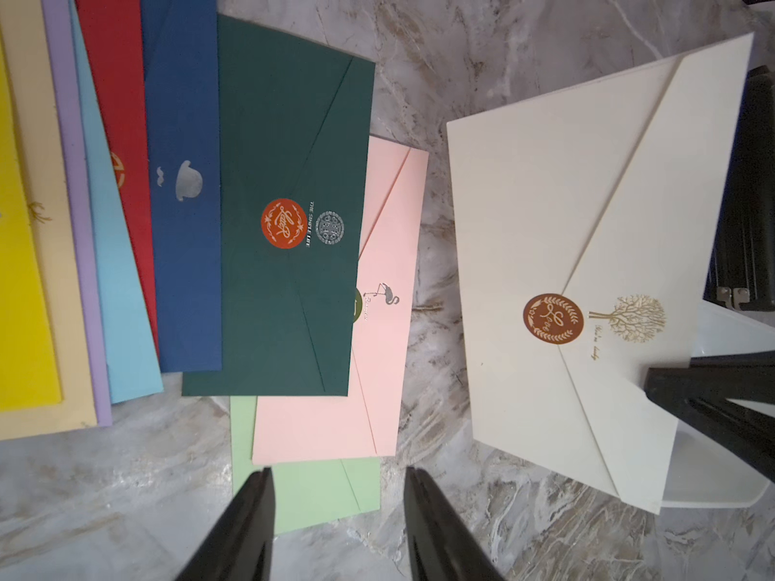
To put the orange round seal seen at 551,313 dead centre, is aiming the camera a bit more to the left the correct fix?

no

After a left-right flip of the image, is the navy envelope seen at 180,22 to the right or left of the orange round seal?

right

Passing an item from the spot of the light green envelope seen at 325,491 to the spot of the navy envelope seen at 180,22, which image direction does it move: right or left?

left

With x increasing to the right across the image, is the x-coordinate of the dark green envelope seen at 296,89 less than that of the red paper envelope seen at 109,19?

no

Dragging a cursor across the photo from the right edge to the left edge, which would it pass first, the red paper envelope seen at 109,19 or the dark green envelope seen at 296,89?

the dark green envelope

